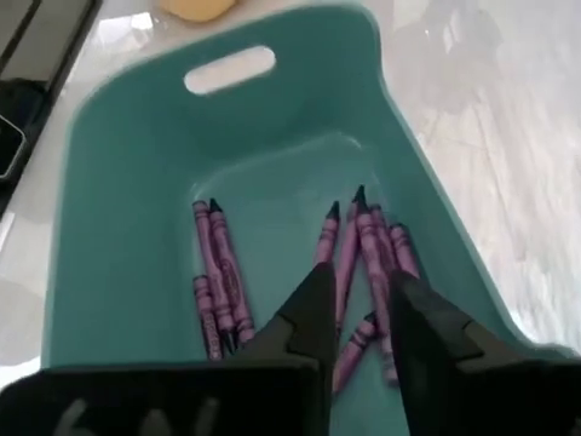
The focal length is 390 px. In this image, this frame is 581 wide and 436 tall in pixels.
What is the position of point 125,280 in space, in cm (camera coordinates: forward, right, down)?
(17.8, -7.2, 2.7)

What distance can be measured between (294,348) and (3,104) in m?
0.332

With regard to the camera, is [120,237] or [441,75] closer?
[120,237]

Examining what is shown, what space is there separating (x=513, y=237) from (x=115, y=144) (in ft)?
0.660

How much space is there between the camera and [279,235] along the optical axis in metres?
0.215

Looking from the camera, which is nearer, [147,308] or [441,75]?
[147,308]

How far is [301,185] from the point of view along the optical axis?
0.744 feet

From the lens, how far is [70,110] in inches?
12.85

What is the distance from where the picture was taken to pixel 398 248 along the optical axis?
189 millimetres

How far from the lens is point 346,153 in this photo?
0.228 m

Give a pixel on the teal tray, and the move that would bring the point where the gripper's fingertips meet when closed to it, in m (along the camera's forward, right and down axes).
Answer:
(128, 182), offset (0.097, -0.101, -0.037)

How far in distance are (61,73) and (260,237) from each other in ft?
0.857

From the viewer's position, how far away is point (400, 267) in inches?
7.37

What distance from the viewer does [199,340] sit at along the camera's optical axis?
0.656 ft

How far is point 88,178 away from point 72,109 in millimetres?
186

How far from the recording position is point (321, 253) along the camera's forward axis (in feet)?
0.654

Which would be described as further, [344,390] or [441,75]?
[441,75]

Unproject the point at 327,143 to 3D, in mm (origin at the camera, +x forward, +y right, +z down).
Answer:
(233, 23, -44)
